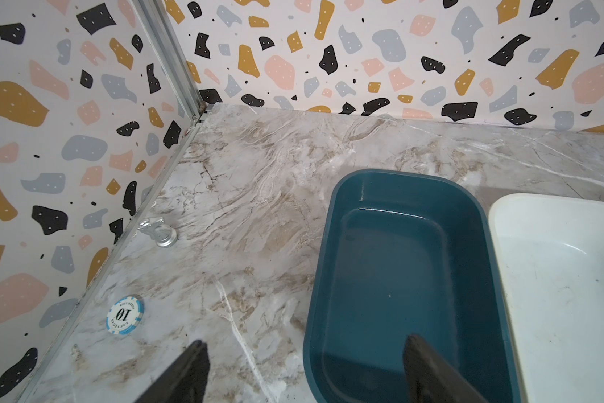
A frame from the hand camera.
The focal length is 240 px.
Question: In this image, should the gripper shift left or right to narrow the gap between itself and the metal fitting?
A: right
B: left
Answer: B

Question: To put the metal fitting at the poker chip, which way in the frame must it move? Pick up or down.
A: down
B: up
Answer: A

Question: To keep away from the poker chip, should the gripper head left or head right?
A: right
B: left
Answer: A

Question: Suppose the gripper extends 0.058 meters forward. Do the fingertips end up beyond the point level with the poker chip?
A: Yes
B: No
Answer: B

